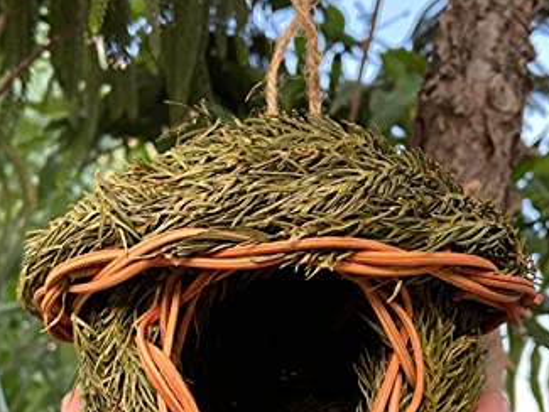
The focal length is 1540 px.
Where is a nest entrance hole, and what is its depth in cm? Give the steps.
Position in the image: (281, 358)
Endpoints: (193, 394), (370, 323)
Span in the image = √((370 − 193)² + (394 − 323)²) = 191 px
Actual span ≈ 5.5 cm
Depth = focal length × actual span ÷ span in the image = 1540 × 5.5 ÷ 191 = 44.3 cm
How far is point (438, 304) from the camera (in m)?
0.388
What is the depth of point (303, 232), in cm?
35.2
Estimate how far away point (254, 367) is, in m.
0.454
